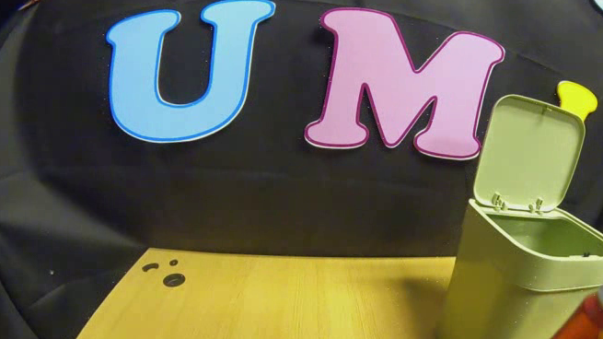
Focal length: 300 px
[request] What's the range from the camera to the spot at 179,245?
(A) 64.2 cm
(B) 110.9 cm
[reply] A
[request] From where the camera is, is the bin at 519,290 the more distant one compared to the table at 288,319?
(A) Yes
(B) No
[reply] B
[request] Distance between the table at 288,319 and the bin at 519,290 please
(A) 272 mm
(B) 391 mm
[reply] B
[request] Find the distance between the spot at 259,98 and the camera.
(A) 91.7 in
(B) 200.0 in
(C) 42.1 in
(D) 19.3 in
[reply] D
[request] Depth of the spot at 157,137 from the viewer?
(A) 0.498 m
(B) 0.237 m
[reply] A
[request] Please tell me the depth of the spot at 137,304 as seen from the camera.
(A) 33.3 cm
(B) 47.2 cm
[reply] B
